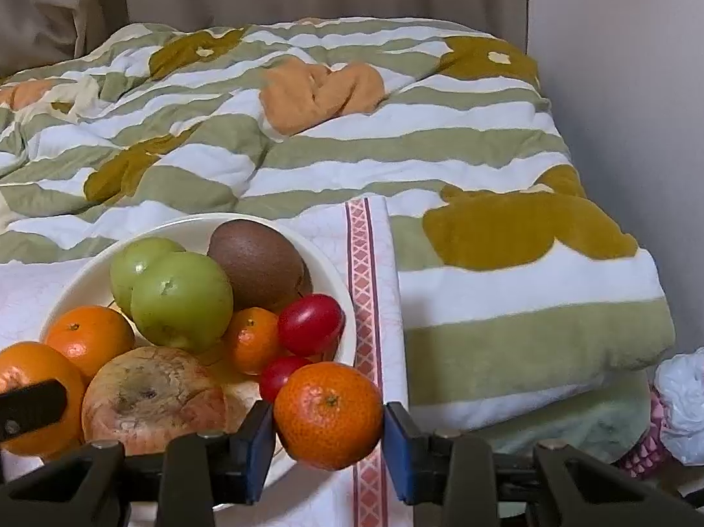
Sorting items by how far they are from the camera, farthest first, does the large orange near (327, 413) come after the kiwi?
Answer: yes
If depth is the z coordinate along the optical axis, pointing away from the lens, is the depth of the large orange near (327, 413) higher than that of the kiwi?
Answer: no
